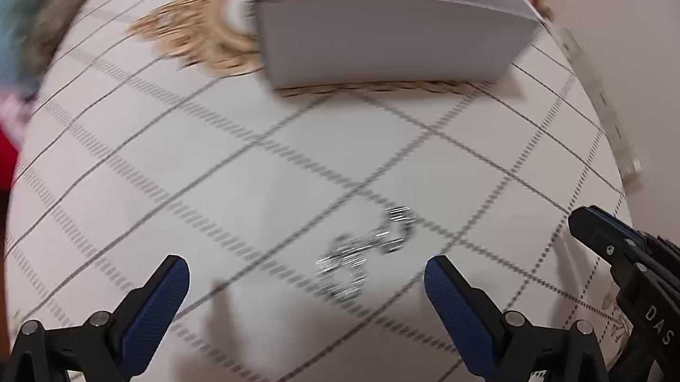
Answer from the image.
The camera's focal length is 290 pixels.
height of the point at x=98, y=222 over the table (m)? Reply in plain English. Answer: It's 0.000 metres up.
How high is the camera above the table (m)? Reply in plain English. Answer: It's 0.146 metres up.
